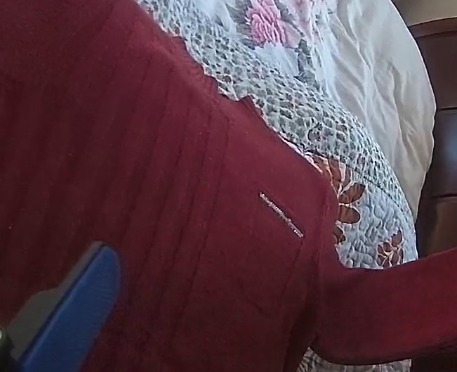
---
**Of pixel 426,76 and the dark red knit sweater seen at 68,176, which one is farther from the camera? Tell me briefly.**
Pixel 426,76 is further.

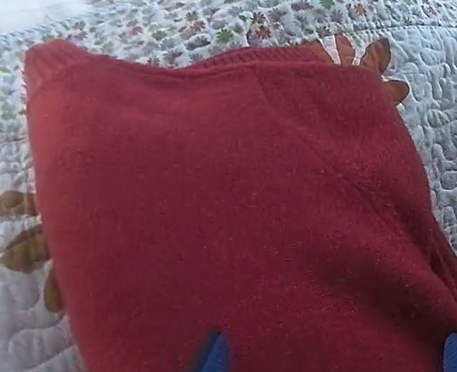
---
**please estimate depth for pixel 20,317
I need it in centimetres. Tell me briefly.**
Somewhere near 20.7 centimetres.

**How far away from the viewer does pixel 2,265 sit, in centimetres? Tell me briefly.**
It's 21.9 centimetres away.

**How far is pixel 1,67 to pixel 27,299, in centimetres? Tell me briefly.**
That's roughly 24.7 centimetres.

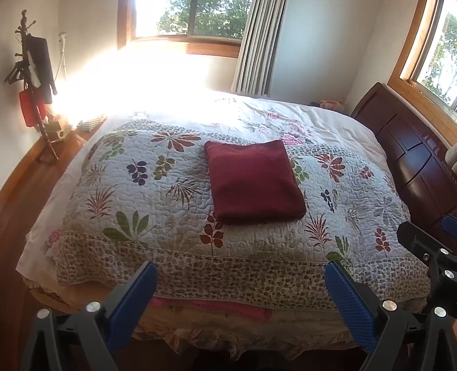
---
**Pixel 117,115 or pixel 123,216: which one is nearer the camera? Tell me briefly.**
Pixel 123,216 is nearer.

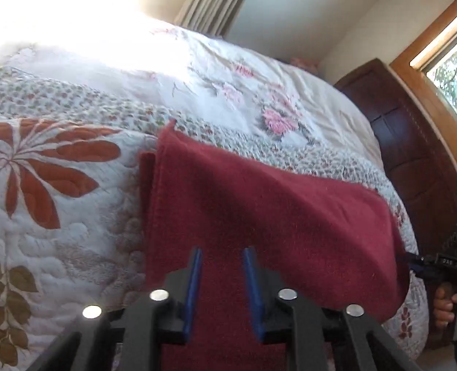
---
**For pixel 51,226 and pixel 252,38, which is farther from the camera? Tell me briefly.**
Pixel 252,38, by depth.

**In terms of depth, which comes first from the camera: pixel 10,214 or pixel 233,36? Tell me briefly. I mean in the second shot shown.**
Pixel 10,214, I think.

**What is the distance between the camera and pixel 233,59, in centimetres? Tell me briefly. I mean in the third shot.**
The depth is 189.6 centimetres.

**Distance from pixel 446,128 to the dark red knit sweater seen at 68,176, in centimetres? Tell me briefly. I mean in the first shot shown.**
Roughly 133.5 centimetres in a straight line.

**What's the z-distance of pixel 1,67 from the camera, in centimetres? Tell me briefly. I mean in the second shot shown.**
Roughly 35.8 centimetres from the viewpoint.

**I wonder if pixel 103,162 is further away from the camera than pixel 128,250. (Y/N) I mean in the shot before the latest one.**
Y

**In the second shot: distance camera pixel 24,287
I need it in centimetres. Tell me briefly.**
Somewhere near 21.5 centimetres.

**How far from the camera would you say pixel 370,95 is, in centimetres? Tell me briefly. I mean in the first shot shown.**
102.8 centimetres, roughly.

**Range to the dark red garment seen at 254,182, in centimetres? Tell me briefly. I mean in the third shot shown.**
Looks like 52.2 centimetres.

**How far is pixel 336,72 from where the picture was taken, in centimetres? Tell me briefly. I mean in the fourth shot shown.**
It's 159.8 centimetres away.

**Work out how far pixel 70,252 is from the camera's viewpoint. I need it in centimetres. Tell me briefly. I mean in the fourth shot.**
Pixel 70,252 sits about 13.6 centimetres away.

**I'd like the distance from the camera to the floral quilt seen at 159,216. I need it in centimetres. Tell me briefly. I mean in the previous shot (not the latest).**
About 52.5 centimetres from the camera.

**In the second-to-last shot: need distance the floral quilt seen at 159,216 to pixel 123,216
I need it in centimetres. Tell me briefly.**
~9.9 centimetres

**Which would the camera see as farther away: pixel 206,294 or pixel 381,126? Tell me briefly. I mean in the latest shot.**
pixel 381,126

